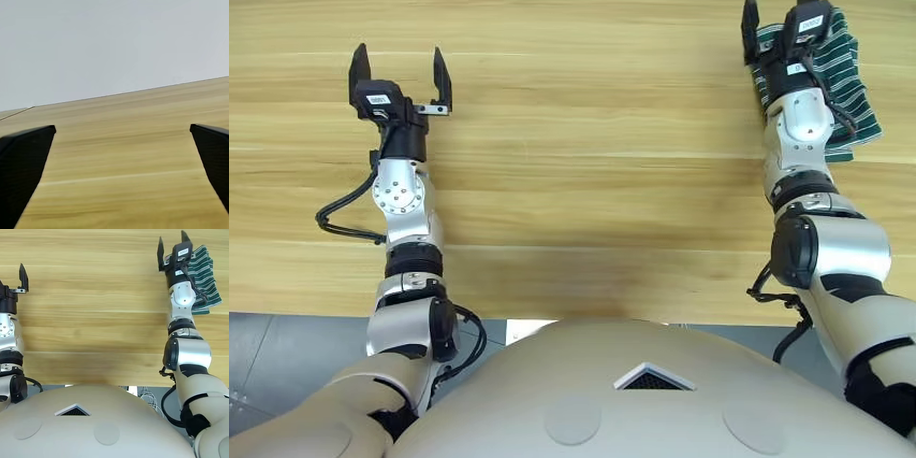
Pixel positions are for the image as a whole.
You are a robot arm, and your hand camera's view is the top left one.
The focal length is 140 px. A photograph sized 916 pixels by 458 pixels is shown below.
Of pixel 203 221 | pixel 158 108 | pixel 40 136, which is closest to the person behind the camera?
pixel 40 136

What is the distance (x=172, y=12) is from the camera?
52.5cm

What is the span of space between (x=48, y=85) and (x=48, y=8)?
0.868 ft

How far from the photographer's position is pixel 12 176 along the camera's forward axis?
0.172 feet

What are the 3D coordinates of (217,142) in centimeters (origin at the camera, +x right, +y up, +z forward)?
(4.7, -1.3, 6.8)

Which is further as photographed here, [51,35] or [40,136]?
[51,35]

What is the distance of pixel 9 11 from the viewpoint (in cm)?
51.8

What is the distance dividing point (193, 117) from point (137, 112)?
0.444 ft

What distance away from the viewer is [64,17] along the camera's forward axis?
51.8 centimetres

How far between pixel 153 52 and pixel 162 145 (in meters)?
0.439

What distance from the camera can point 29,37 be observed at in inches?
21.60

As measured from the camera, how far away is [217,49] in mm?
556

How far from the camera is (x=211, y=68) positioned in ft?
1.897

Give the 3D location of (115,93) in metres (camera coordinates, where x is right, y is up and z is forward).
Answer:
(0.003, 0.089, 0.613)

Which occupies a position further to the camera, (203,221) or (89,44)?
(89,44)

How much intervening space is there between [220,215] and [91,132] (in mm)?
252

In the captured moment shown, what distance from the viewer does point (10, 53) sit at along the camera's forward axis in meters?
0.563

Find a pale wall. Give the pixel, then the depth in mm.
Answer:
(98, 43), 552 mm
